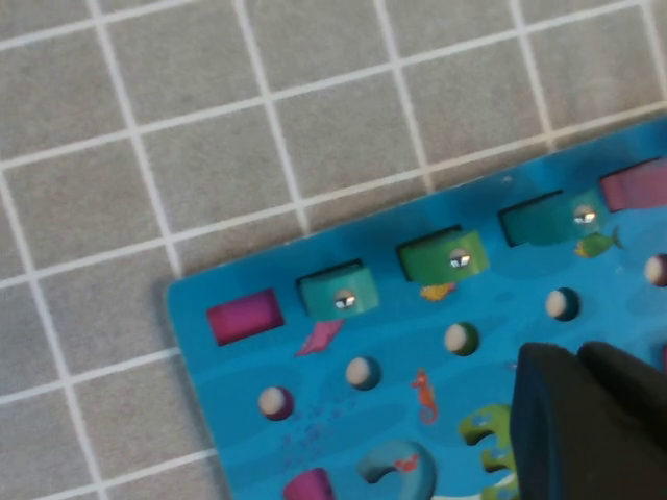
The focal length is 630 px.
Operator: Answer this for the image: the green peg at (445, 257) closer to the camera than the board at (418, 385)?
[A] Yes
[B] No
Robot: A
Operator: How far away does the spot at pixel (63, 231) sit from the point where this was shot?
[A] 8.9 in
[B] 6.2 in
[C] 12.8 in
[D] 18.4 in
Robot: A
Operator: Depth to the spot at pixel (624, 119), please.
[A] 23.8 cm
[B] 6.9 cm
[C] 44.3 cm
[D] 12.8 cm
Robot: A
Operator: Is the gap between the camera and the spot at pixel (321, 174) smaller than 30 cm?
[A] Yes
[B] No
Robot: A
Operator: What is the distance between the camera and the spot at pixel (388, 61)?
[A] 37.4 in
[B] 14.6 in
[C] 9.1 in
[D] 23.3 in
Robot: C
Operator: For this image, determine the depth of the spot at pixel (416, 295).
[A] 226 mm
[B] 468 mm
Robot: A
